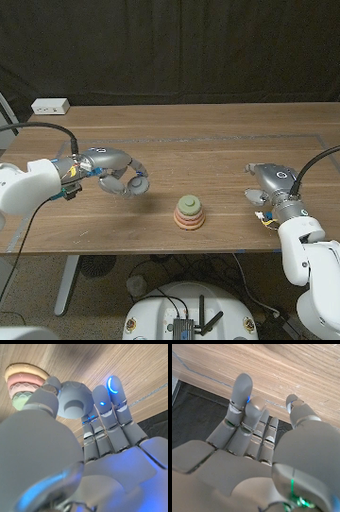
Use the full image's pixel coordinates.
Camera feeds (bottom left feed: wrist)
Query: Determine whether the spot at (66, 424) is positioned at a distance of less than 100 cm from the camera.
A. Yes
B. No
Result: A. Yes
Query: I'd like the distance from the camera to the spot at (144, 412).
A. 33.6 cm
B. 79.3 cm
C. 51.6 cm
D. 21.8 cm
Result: C. 51.6 cm
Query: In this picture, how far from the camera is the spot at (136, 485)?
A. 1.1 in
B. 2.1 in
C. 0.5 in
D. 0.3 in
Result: B. 2.1 in
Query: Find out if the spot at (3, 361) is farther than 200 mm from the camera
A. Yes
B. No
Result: A. Yes
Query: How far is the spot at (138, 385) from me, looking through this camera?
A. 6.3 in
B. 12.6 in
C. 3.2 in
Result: B. 12.6 in
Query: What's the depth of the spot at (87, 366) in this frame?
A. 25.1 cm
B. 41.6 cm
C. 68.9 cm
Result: A. 25.1 cm
